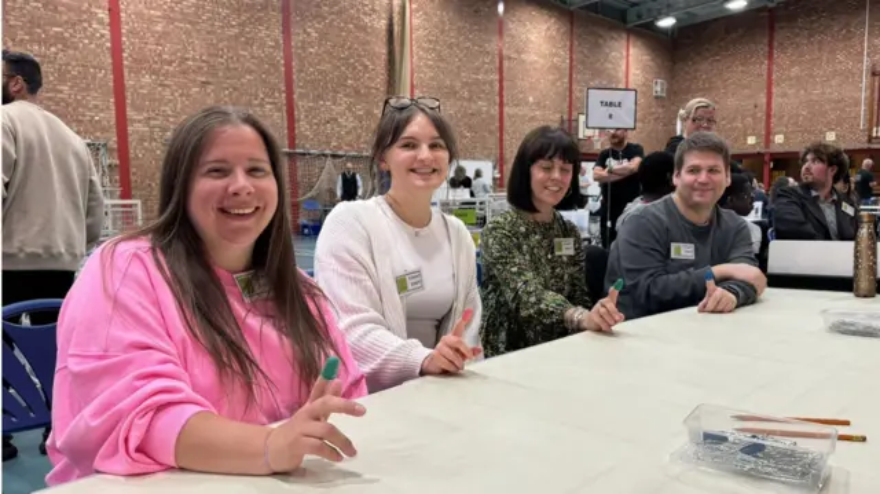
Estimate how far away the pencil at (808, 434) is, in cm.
92.6
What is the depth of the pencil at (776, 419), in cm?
100.2
